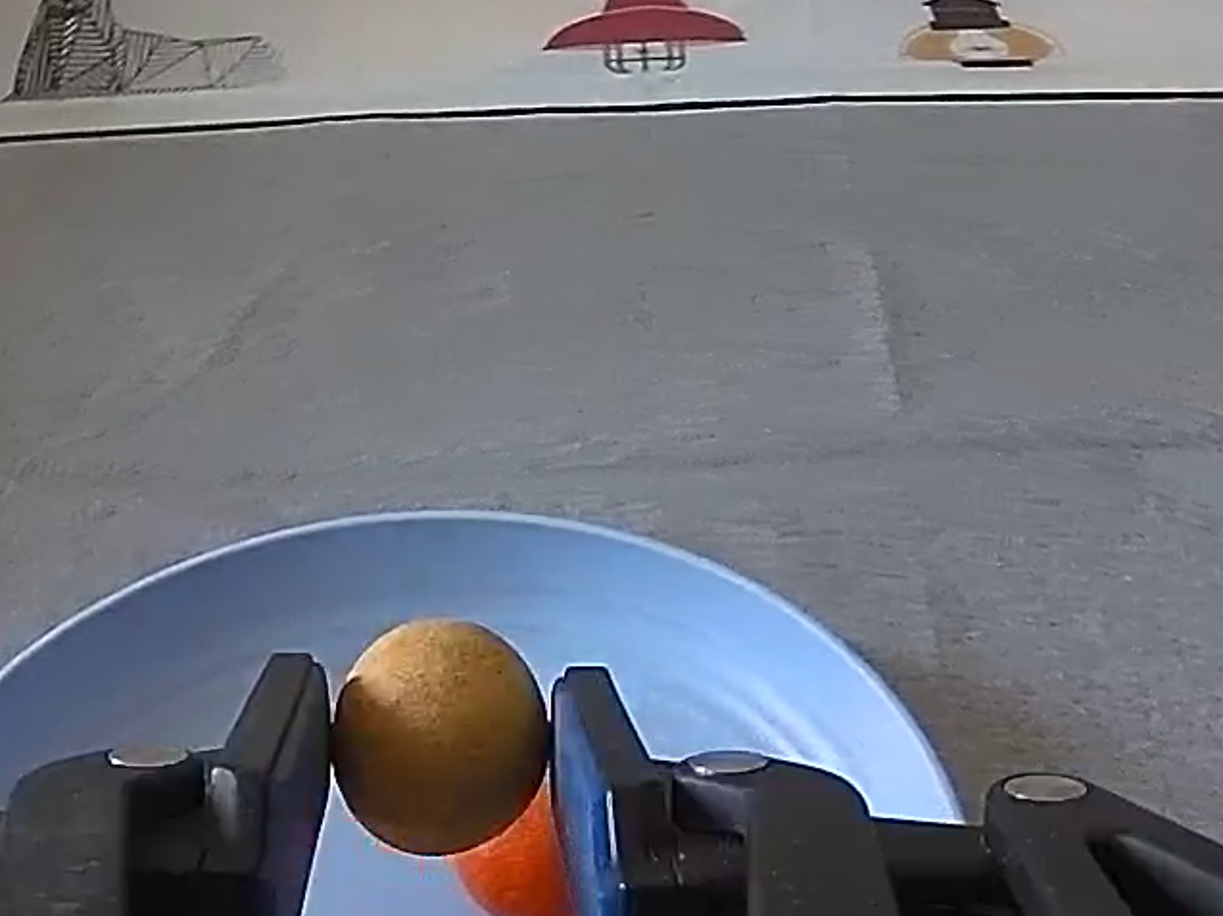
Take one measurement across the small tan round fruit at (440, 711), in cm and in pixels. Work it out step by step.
True size ≈ 2.2 cm
Opposite edges: (440, 621), (440, 855)
Apparent size = 855 - 621 = 234 px
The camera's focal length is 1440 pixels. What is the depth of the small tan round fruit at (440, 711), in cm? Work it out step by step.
Depth = focal length * true size / apparent size = 1440 * 2.2 / 234 = 13.5 cm
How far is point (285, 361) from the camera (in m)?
0.421
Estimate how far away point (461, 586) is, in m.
0.308
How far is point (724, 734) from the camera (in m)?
0.276
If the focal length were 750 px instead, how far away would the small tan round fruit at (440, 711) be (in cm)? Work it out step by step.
Depth = focal length * true size / apparent size = 750 * 2.2 / 234 = 7.1 cm
